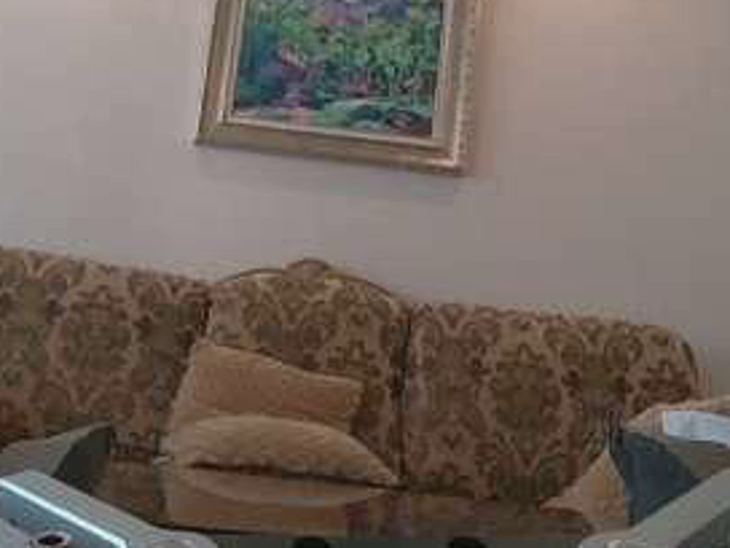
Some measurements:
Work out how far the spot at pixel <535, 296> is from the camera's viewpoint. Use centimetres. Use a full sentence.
The camera sees the spot at pixel <535, 296> at a depth of 304.0 centimetres.
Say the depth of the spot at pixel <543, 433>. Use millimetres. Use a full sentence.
The spot at pixel <543, 433> appears at a camera distance of 2618 millimetres.
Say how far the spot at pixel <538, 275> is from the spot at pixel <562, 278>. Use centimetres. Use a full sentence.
From the spot at pixel <538, 275> to the spot at pixel <562, 278> it is 7.0 centimetres.
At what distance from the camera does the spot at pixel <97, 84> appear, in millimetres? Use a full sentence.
The spot at pixel <97, 84> lies at roughly 3009 millimetres from the camera.
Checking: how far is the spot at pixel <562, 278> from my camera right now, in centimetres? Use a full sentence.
The distance between the lens and the spot at pixel <562, 278> is 305.8 centimetres.
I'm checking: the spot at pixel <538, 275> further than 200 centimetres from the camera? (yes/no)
yes
